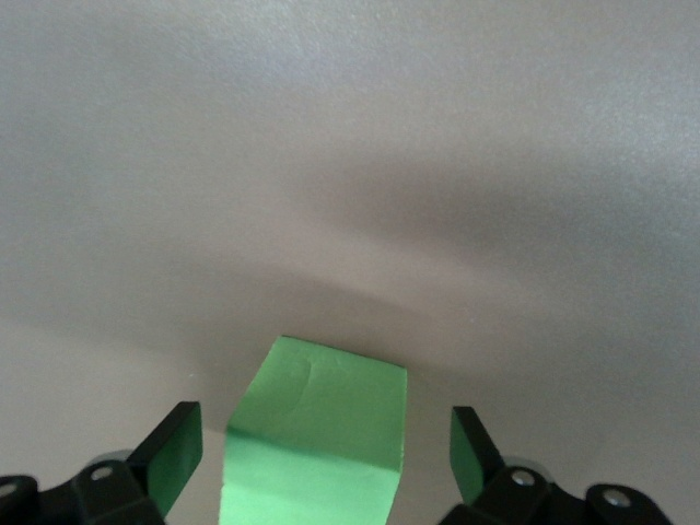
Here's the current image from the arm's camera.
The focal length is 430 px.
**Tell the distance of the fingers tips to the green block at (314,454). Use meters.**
approx. 0.026 m

